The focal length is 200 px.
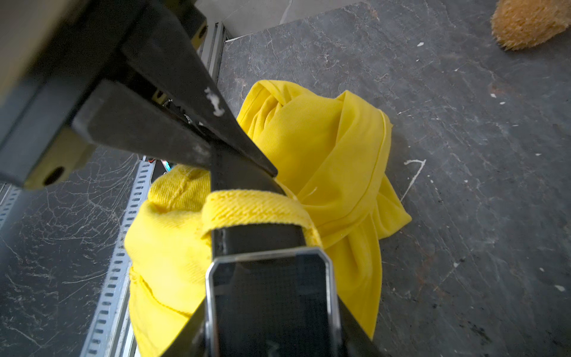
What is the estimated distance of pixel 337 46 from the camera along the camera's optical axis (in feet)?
1.232

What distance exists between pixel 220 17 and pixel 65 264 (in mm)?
586

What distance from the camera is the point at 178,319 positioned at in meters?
0.106

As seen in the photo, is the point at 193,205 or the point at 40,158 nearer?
the point at 40,158

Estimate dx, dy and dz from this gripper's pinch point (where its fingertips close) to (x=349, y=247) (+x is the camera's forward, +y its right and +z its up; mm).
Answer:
(123, 80, -20)

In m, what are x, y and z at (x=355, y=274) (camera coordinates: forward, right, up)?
(0.210, 0.085, -0.094)

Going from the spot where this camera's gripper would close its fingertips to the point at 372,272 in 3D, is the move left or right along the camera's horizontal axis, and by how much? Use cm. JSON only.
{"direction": "right", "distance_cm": 10.2}

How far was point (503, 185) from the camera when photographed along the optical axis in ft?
0.737

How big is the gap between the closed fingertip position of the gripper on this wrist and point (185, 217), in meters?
0.057

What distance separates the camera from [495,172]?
232mm

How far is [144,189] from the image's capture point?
365 mm

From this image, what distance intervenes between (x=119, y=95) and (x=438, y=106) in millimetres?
359

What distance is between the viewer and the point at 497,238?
0.686 feet

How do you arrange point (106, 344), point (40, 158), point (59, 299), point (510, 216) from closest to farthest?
point (40, 158) < point (510, 216) < point (106, 344) < point (59, 299)

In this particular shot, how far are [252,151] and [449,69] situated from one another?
1.190 ft

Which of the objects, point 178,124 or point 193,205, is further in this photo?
point 193,205

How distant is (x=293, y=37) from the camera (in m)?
0.419

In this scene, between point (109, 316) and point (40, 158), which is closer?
point (40, 158)

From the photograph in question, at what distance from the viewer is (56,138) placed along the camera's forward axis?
0.210 ft

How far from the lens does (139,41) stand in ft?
0.221

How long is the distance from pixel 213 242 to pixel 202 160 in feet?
0.122

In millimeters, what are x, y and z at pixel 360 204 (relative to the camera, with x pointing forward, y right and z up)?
(205, 88, -25)

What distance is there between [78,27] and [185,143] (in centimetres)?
4.3

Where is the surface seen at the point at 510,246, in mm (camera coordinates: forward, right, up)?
(204, 241, -64)

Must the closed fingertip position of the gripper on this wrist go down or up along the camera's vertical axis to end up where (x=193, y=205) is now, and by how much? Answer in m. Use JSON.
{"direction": "up", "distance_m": 0.037}

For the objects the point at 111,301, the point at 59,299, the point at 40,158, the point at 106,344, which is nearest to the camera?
the point at 40,158

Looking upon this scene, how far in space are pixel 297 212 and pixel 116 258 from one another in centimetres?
38.1
